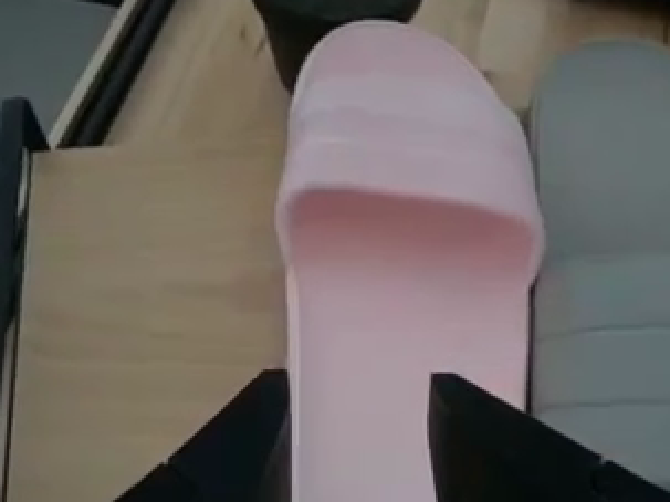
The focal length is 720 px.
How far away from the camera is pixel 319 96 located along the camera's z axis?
11.47 inches

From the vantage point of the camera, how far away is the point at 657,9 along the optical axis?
607mm

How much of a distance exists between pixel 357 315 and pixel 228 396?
6.0 centimetres

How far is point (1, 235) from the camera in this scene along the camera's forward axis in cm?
27.5

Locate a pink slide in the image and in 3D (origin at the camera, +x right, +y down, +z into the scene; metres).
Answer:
[392, 235], at (0.020, -0.005, 0.257)

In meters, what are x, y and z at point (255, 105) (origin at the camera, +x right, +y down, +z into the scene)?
(-0.060, -0.108, 0.537)

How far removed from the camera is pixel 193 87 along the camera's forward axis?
0.544 meters

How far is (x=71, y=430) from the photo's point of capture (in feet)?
0.856

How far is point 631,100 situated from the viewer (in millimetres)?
316

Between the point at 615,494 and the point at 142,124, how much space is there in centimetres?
50.0

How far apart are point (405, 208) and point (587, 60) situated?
13.4 centimetres

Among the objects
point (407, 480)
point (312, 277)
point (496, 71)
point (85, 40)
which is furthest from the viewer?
point (85, 40)

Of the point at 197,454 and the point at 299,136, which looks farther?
the point at 299,136

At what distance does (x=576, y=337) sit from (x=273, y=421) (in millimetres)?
174

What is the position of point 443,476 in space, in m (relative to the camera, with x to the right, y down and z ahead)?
(0.014, 0.030, 0.096)

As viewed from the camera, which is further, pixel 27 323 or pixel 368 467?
pixel 27 323

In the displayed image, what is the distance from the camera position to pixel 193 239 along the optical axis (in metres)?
0.306

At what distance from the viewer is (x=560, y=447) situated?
0.256 ft
